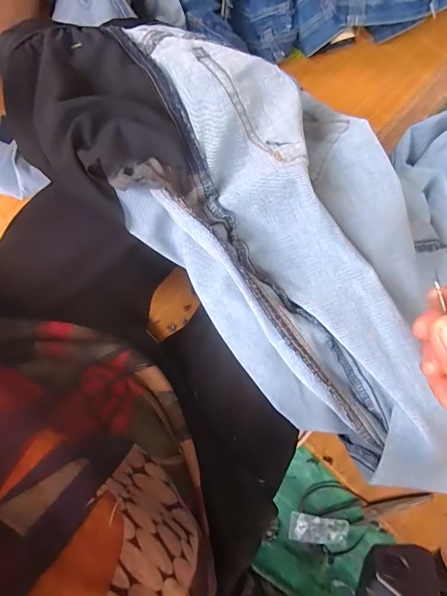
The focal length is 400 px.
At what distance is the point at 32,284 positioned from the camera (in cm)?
32.1

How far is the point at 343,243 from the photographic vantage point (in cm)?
27.1

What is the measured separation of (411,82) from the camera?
73.8 cm

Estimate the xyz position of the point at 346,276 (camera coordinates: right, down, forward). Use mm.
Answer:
(87, -16, 283)

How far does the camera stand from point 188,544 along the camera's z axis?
235 millimetres

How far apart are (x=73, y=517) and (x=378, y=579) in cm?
14.7

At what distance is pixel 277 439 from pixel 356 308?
13.6cm

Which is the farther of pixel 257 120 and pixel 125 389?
pixel 125 389

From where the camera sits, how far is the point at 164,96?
0.276 m

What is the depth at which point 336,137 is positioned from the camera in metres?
0.308

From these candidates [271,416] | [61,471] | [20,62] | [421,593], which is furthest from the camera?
[271,416]

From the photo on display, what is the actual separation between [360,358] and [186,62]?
23.7 cm

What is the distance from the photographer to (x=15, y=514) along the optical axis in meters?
0.196

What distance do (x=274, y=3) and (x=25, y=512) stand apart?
31.34 inches

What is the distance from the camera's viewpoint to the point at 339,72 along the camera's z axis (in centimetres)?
74.2

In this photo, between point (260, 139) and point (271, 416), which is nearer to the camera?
point (260, 139)

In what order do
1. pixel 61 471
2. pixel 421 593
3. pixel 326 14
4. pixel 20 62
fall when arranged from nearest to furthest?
pixel 421 593 < pixel 61 471 < pixel 20 62 < pixel 326 14

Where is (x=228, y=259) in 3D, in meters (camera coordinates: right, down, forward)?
(0.003, -0.024, 0.245)

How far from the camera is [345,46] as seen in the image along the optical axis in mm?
740

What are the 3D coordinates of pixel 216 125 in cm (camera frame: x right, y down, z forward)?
(-0.5, -11.9, 27.1)

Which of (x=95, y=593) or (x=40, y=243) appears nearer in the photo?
(x=95, y=593)

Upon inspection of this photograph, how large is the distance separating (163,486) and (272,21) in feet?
2.438

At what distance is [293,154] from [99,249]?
165mm
